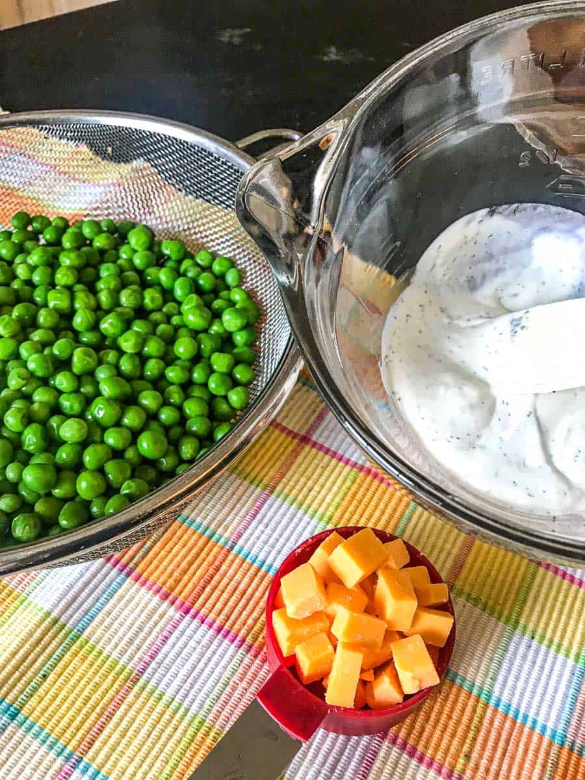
### Please give distance of the orange cheese cube at pixel (344,675) from the red measuring cup at pixel (311,699). Use mm. No need to be exact.
16 mm

### Confirm or deny: the red measuring cup at pixel (311,699) is wider than 40 mm. (yes/no)
Yes

### Is the red plastic cup rim at pixel (285,664) more than 200 mm wide, edge to edge? (yes/no)
No

### What's the depth to the red plastic cup rim at pixel (285,664)? Use mm. No need to be exact.
353 mm

### What is the distance between the camera and the red measuring cup at pixel (311,699)? Use mm. No need to be exact.
347 mm

### how long is the thing, the orange cheese cube at pixel (344,675)
Use mm. No need to be exact.
20 mm

